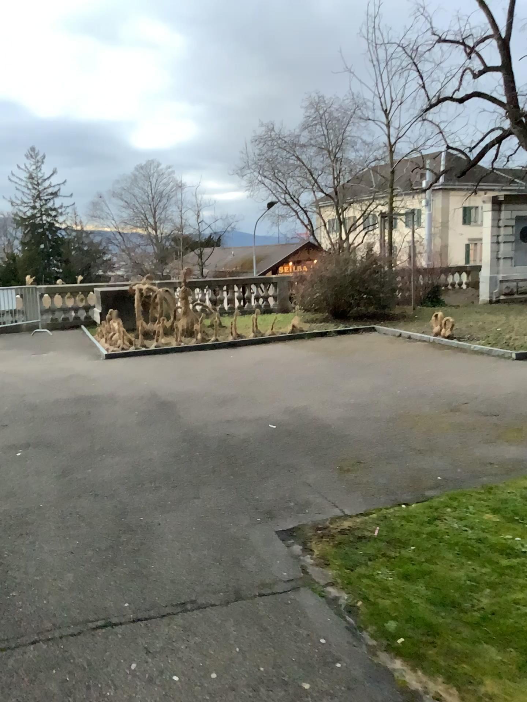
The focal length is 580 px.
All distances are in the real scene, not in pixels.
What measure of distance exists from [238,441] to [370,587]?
7.19 ft

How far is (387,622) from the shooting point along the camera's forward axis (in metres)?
2.36

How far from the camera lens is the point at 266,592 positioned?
103 inches

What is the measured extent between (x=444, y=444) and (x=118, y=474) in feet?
7.91

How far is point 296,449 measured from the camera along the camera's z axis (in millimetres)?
4453

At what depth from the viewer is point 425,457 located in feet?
13.7

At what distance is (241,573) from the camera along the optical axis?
9.09 feet

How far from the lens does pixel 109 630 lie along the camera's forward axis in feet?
7.74

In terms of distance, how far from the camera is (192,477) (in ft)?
12.9

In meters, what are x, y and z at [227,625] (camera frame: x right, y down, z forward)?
(-0.14, 1.15, 2.39)

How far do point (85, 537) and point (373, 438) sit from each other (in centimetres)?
239

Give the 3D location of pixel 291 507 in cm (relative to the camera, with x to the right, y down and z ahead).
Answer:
(17, 98, 347)

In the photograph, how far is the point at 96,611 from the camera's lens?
2.49 metres

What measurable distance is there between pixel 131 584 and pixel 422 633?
1.29 m

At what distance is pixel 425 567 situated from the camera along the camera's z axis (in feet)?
8.97

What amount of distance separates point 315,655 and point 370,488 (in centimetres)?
160

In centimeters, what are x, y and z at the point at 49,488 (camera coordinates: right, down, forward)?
(-139, 94, 380)
